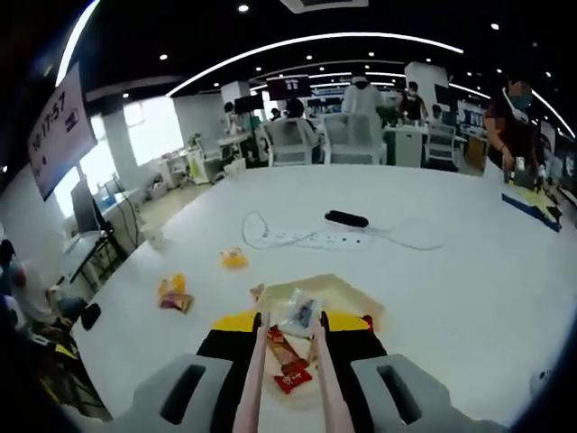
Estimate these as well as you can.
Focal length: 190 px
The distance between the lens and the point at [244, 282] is 1.2 feet.
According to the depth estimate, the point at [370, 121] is 4.2 feet from the camera.
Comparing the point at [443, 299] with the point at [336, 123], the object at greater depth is the point at [336, 123].
